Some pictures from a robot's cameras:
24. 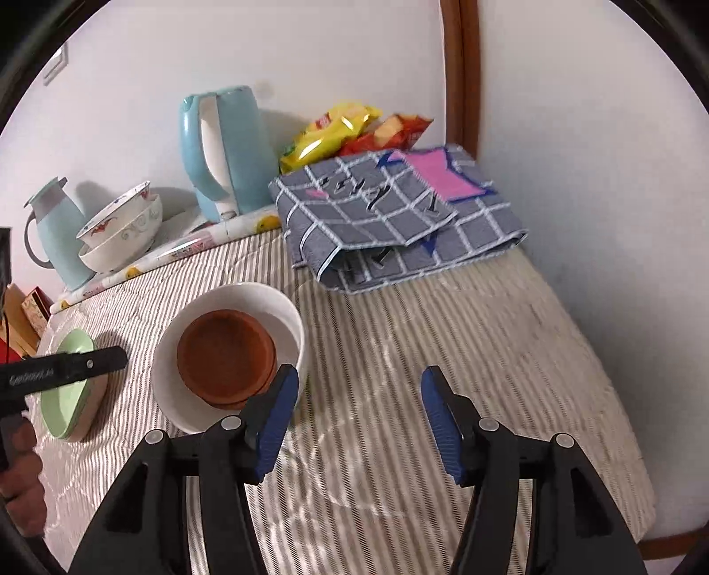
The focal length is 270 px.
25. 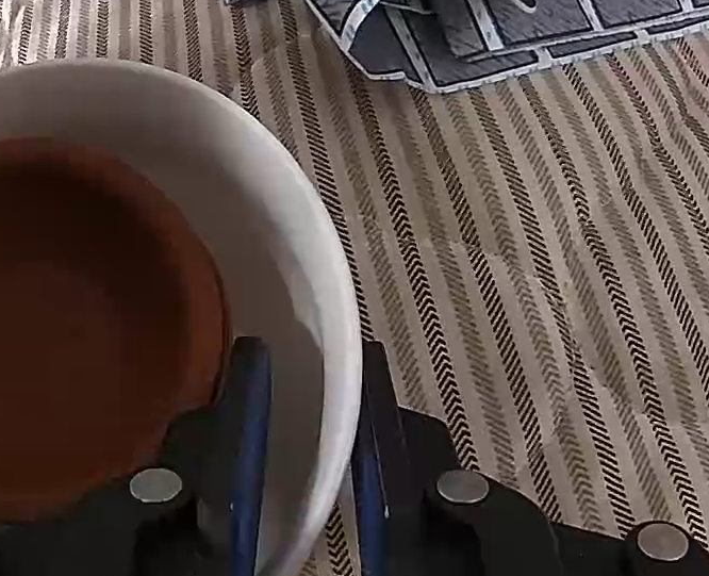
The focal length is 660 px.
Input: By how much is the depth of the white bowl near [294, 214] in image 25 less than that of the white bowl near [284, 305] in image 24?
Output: 8.0 cm.
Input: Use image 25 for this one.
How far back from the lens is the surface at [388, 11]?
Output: 17.3 cm.
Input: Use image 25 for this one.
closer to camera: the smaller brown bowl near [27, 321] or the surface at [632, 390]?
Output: The smaller brown bowl near [27, 321].
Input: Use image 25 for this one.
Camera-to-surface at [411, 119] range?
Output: 17.8 cm.
